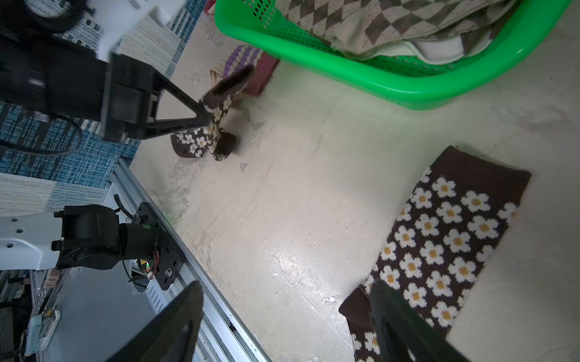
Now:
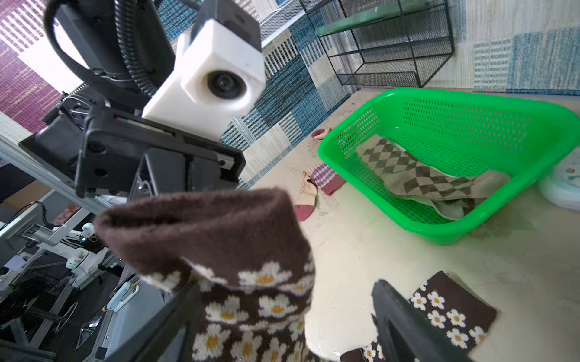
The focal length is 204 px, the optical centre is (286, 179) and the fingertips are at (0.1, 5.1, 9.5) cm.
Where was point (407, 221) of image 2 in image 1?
[396, 82]
